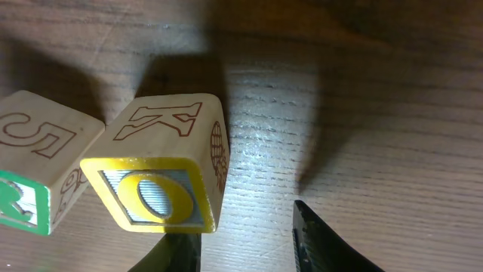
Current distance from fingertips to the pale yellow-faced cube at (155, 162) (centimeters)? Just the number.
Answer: 5.2
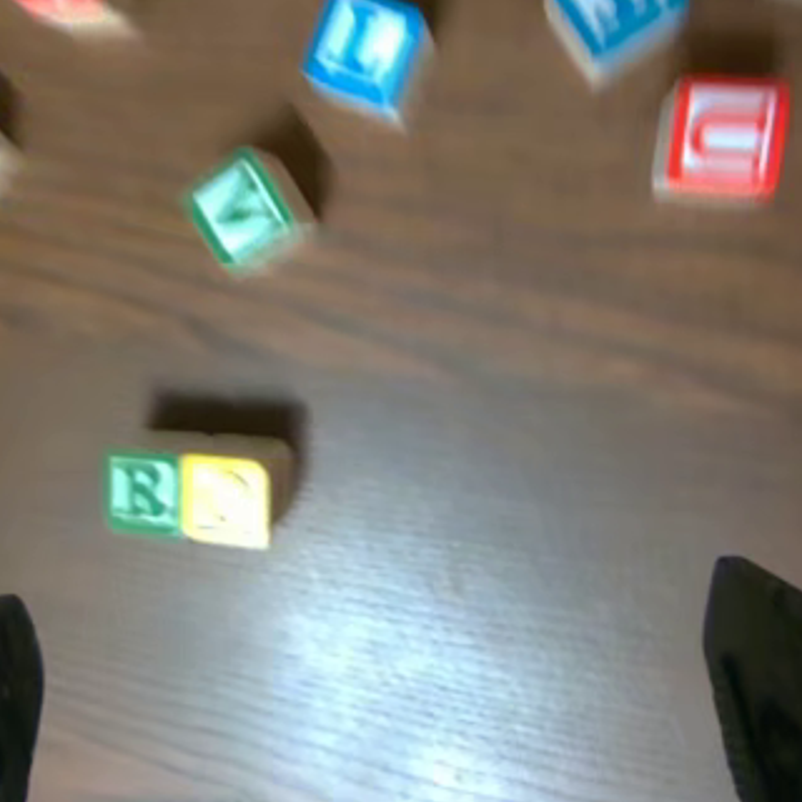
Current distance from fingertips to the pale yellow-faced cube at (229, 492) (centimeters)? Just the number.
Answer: 18.8
